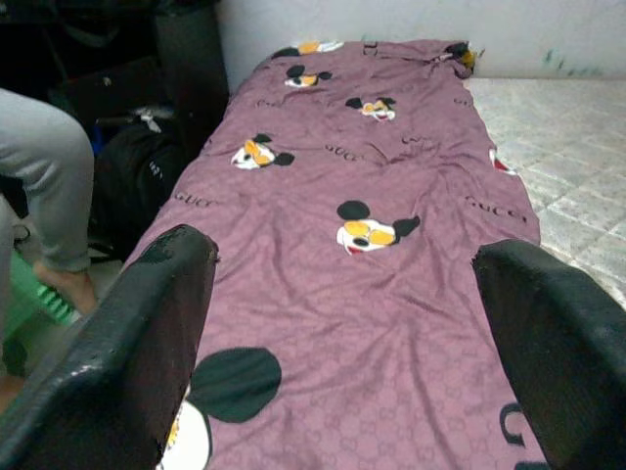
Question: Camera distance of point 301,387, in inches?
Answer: Approximately 16.6 in

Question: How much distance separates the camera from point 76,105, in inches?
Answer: Approximately 41.7 in

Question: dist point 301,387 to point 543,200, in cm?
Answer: Approximately 55.2 cm

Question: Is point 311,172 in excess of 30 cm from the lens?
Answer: Yes

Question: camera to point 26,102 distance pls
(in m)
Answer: Approximately 0.719 m

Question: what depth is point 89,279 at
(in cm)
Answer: Approximately 102.0 cm

